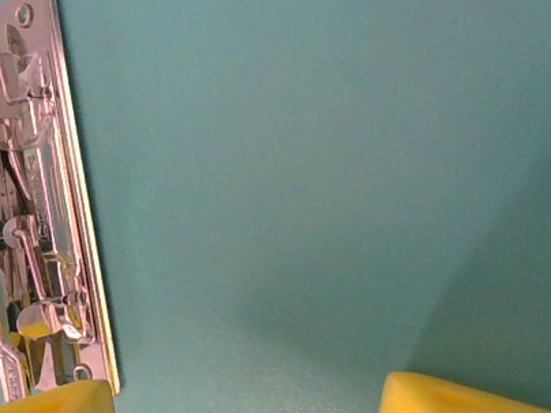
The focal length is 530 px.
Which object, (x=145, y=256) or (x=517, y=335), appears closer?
(x=517, y=335)

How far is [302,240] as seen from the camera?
0.098 m

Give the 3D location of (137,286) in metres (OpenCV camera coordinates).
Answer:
(-0.031, 0.018, 0.117)

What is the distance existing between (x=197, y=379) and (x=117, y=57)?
0.071 m

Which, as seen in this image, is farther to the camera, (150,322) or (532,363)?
(150,322)

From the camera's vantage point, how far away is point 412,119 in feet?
0.287

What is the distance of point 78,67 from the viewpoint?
119 millimetres

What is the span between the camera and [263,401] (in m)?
0.105

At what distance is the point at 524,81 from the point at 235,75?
0.049 m

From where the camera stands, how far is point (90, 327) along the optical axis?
12.0 centimetres

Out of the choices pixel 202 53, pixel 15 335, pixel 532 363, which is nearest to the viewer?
pixel 532 363

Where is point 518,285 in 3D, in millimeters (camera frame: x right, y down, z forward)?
(37, 12, 83)

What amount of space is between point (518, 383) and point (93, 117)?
0.098 meters

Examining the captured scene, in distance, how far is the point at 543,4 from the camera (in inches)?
3.06

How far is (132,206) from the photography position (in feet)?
0.378

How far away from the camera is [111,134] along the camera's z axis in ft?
0.381

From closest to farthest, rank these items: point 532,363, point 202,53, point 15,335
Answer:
point 532,363 → point 202,53 → point 15,335

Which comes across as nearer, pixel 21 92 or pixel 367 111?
pixel 367 111

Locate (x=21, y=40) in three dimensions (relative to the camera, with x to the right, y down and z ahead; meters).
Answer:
(-0.059, -0.039, 0.120)

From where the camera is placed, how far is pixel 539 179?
0.080 m

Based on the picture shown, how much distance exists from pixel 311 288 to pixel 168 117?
0.045m

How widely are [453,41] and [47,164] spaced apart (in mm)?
90

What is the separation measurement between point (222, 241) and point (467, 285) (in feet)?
0.150
